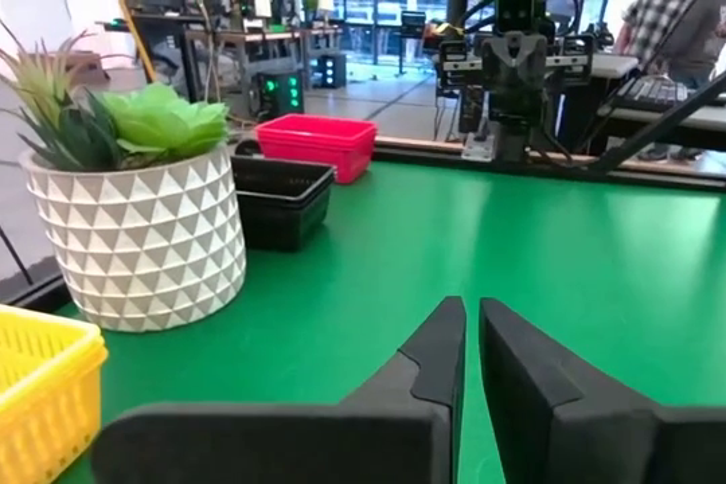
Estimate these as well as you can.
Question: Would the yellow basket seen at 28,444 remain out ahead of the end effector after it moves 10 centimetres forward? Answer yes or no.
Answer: No.

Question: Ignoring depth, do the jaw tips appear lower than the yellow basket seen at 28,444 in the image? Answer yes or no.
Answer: No.

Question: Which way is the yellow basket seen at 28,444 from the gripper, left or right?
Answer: Left.

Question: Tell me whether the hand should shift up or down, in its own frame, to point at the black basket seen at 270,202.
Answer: Down.

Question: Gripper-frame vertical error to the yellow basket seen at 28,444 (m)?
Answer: Down 0.099 metres.

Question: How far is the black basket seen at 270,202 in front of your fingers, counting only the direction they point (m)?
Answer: Roughly 0.302 metres.

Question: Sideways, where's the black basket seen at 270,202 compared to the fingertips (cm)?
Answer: Left 16.0 centimetres.

